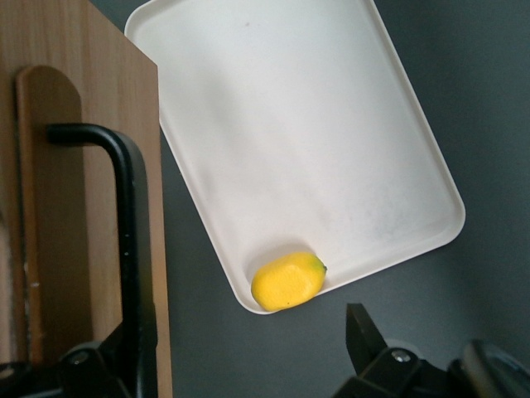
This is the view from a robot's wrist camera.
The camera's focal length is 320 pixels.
the black handle at column 124, row 240 L-R distance from jaws (centimeters; use signs: + is left): 4
the black handle at column 124, row 240 range from camera (centimeters): 11
the yellow lemon at column 288, row 281 separation from fingertips (centimeters): 18
